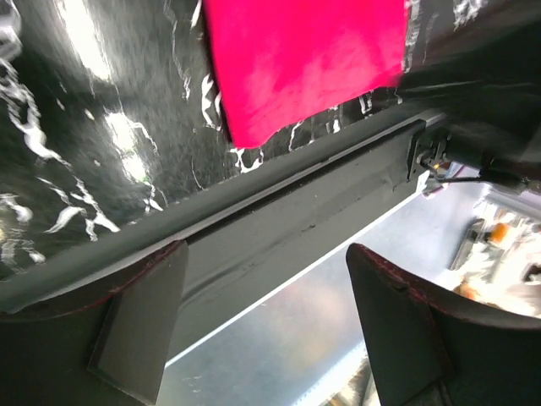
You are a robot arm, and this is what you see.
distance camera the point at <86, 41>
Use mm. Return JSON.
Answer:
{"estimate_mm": 174}
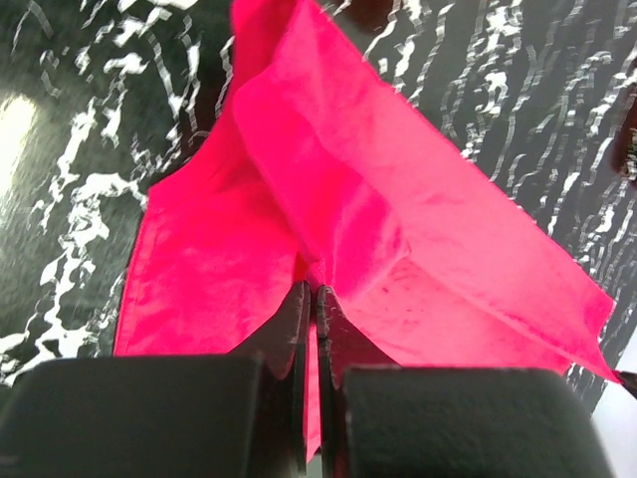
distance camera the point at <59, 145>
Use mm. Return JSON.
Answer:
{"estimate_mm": 236}
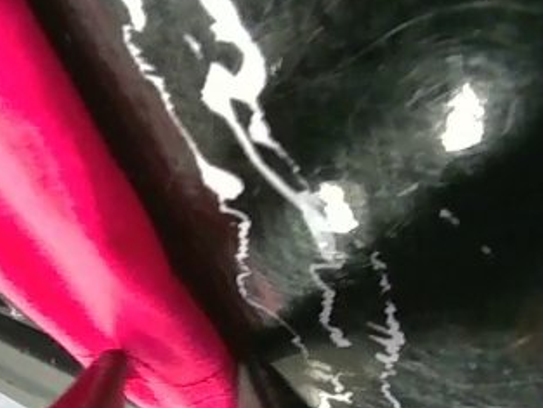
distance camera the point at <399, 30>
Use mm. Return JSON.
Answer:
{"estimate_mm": 64}
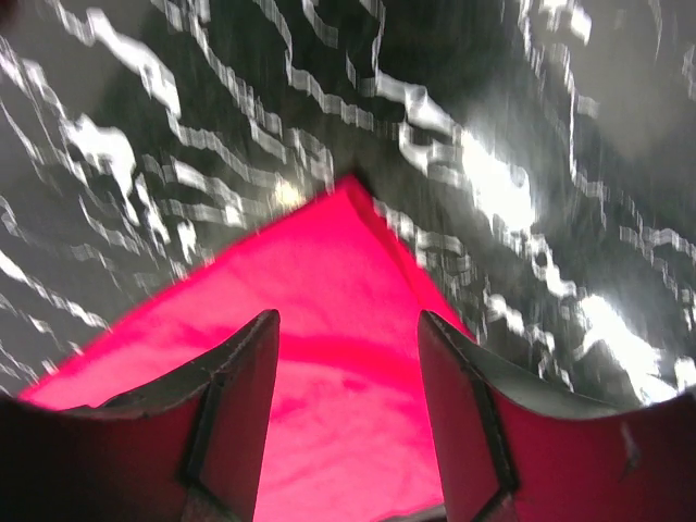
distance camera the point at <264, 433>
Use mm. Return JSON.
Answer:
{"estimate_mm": 127}
